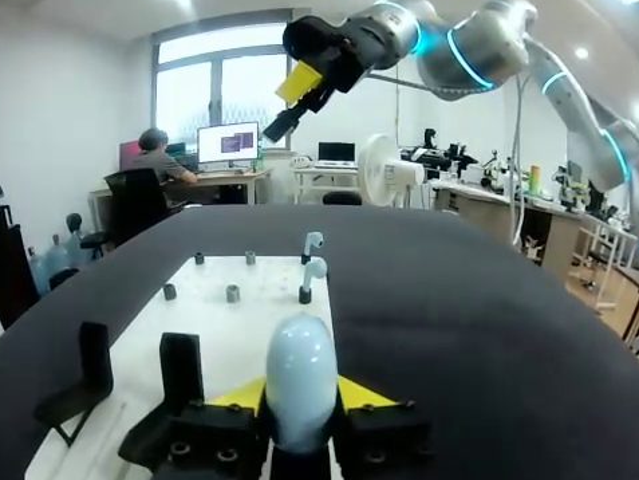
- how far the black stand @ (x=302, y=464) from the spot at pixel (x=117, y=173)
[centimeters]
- 187.0 cm
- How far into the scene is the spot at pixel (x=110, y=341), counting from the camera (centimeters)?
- 16.0 cm
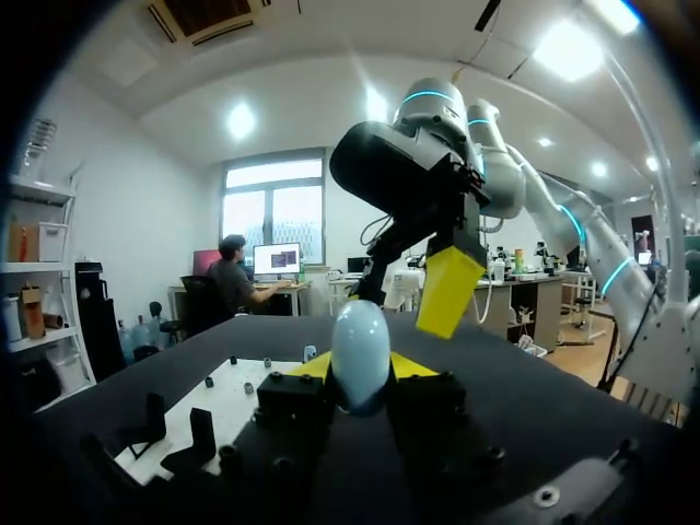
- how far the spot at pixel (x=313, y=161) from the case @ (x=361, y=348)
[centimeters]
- 324.1 cm
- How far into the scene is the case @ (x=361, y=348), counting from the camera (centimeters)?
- 9.2 cm
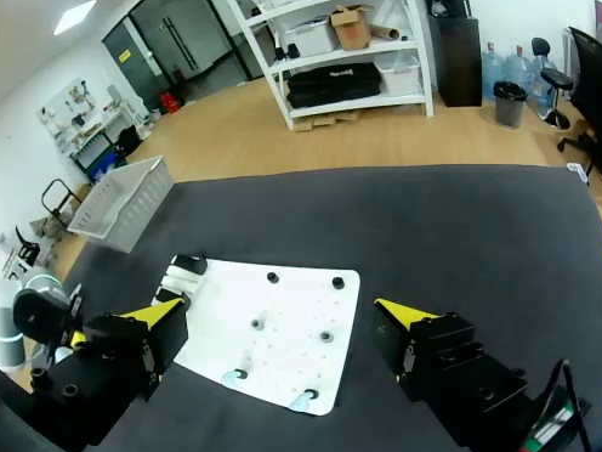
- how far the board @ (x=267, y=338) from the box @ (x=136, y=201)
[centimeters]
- 41.7 cm
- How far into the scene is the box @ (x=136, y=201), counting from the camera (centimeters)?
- 47.1 cm
